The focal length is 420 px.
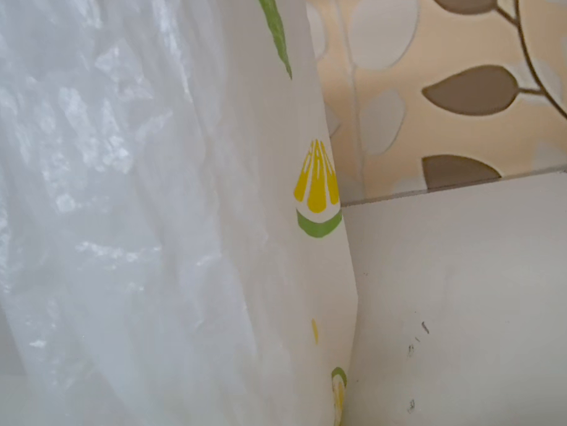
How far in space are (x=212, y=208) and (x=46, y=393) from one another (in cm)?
10.3

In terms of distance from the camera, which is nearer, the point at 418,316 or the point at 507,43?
the point at 418,316

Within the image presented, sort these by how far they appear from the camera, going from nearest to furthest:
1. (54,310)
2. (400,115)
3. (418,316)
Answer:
(54,310)
(418,316)
(400,115)

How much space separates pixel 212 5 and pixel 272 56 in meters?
0.05

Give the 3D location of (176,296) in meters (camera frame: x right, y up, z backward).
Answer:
(-0.032, -0.026, -0.148)

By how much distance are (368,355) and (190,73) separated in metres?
0.25

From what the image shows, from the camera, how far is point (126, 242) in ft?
0.48

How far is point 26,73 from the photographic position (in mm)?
144

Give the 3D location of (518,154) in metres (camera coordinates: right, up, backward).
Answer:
(0.289, 0.070, -0.464)

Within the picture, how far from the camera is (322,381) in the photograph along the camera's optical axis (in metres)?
0.21

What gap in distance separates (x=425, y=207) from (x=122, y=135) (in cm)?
37.8

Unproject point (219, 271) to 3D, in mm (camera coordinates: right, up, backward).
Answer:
(-19, -19, -148)

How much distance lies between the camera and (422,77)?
0.45 meters

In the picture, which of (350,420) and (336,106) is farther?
(336,106)

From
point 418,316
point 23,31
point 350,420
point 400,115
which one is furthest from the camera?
point 400,115

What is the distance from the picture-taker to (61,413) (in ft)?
0.61

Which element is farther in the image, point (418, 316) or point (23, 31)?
point (418, 316)

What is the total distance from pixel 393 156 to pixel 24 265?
399 millimetres

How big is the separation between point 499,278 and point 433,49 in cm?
24.0

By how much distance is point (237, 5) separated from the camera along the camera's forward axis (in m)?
0.15

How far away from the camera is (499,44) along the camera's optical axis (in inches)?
16.22

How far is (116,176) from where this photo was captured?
0.467ft

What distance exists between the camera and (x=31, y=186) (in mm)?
153
